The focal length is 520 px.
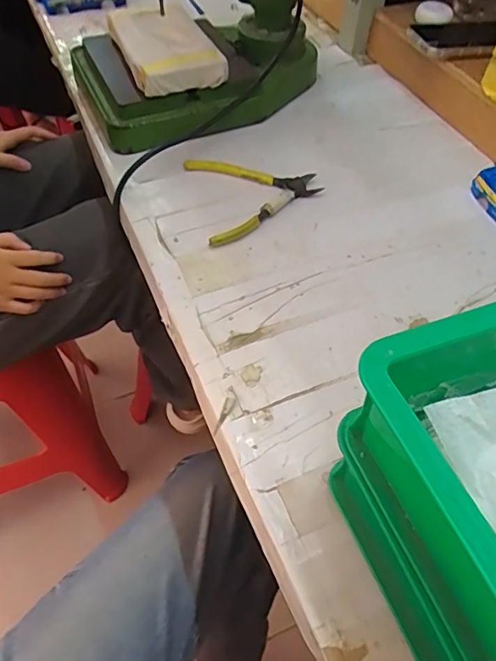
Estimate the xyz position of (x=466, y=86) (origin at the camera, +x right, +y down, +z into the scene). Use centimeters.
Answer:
(26.8, -30.0, 63.8)

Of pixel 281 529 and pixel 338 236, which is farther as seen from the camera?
pixel 338 236

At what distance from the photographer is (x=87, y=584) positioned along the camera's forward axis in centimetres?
51.2

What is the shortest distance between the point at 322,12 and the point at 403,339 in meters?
0.831

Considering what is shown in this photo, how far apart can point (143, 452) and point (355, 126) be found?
845 millimetres

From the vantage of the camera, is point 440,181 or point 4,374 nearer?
point 440,181

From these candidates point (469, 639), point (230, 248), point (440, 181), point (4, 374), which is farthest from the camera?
point (4, 374)

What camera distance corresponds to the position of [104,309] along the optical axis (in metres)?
0.700

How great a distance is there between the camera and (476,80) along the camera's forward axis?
63.3 centimetres

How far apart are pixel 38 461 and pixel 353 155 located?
2.436 feet

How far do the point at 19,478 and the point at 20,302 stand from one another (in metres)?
0.463

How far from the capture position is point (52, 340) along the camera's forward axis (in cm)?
70.4

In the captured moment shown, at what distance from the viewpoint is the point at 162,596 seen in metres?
0.522

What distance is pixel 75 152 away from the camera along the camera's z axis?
759 mm

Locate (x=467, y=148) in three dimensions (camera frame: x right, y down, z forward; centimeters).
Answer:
(26.9, -22.3, 63.4)

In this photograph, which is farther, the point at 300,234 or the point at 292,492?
the point at 300,234

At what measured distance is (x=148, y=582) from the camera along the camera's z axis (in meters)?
0.522

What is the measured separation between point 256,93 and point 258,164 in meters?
0.094

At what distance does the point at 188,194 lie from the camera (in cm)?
57.3

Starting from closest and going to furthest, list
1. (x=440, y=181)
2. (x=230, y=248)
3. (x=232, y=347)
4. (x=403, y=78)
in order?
1. (x=232, y=347)
2. (x=230, y=248)
3. (x=440, y=181)
4. (x=403, y=78)

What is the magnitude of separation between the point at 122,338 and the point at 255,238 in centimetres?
91.6

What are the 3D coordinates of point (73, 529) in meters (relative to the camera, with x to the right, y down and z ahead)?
(-0.380, 0.433, 1.131)

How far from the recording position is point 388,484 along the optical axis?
0.948ft
